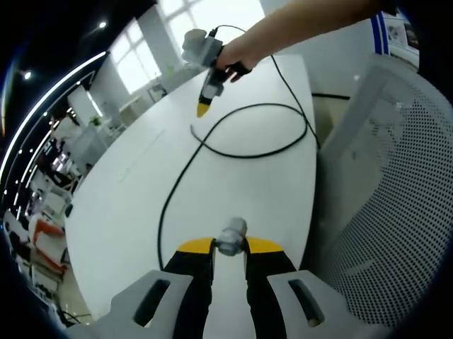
breadth of the grey gland seen at column 233, row 235 (millimeters):
19
point-to-point distance the grey gland seen at column 233, row 235–the bench seen at column 128, row 183 (millimeters):
454
the grey gland seen at column 233, row 235/the bench seen at column 128, row 183 closer to camera:
grey gland
